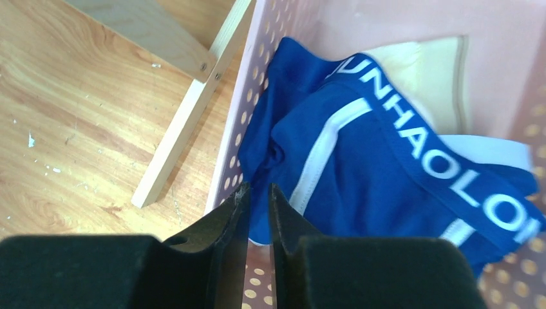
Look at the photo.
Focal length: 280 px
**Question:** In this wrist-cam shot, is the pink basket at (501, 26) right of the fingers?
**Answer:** yep

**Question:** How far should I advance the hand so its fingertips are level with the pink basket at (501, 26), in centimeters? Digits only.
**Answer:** 13.3

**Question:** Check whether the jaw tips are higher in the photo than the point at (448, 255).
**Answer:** yep

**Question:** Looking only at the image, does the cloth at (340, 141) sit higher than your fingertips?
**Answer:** yep

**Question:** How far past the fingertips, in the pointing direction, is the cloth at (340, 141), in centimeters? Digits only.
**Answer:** 2.0

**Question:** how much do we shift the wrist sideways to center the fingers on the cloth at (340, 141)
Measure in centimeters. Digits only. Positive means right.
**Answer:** 4.4

